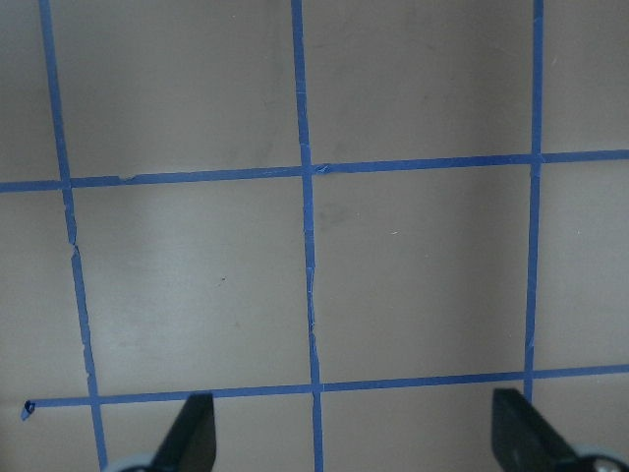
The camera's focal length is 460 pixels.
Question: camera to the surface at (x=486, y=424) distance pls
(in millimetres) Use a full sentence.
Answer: The z-distance from the camera to the surface at (x=486, y=424) is 519 millimeters.

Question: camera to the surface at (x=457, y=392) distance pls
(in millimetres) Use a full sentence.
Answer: The z-distance from the camera to the surface at (x=457, y=392) is 511 millimeters.

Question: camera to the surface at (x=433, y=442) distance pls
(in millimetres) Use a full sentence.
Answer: The z-distance from the camera to the surface at (x=433, y=442) is 521 millimeters.

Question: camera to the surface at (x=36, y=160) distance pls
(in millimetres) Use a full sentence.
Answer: The z-distance from the camera to the surface at (x=36, y=160) is 456 millimeters.

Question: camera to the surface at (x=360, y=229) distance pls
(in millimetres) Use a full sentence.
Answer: The z-distance from the camera to the surface at (x=360, y=229) is 477 millimeters.

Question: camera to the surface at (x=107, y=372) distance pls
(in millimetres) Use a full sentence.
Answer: The z-distance from the camera to the surface at (x=107, y=372) is 496 millimeters.

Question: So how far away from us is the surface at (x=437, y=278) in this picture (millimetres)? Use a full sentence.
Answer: From where the picture was taken, the surface at (x=437, y=278) is about 488 millimeters away.

